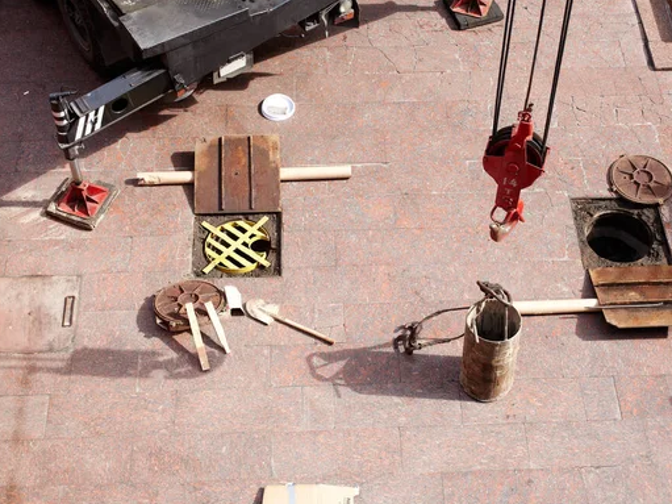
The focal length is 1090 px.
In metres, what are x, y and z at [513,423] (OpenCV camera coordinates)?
(1.69, 1.63, 10.39)

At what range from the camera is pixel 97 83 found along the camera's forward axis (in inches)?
517

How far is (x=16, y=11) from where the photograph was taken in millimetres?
14005

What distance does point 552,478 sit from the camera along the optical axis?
10.1m

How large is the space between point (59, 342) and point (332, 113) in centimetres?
414

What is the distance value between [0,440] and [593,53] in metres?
8.20

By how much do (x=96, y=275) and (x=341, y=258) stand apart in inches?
101

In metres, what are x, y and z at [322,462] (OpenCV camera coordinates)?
(-0.12, 1.96, 10.15)

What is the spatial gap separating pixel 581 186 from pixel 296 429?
432 cm

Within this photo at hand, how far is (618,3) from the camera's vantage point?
13971mm

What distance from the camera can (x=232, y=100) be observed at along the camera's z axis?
12881 millimetres

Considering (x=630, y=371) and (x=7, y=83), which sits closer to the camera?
(x=630, y=371)

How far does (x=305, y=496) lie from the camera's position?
986 centimetres

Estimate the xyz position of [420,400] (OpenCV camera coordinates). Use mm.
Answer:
(812, 1433, 10528)

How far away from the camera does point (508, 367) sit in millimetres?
10086

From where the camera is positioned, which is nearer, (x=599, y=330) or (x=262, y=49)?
(x=599, y=330)

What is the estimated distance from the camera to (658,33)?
44.7 ft

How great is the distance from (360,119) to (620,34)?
11.7 feet

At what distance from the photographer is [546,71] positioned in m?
13.1

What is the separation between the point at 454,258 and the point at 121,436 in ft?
12.7
